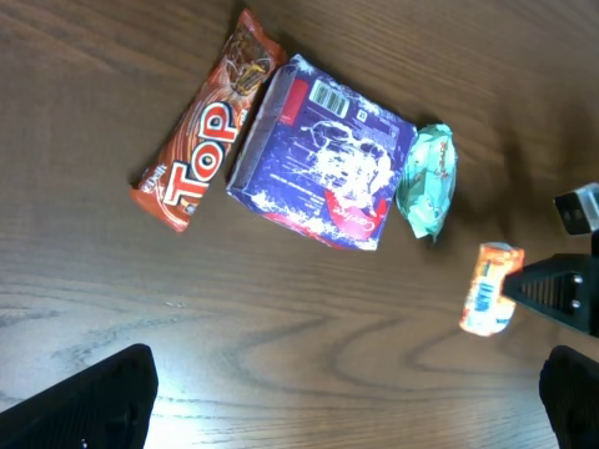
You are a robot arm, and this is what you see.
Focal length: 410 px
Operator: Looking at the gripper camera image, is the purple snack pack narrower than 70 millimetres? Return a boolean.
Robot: False
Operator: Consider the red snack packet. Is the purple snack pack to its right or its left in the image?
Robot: Right.
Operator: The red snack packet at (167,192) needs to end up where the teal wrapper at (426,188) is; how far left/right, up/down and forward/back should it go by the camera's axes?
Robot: Right: 208 millimetres, up: 10 millimetres and forward: 80 millimetres.
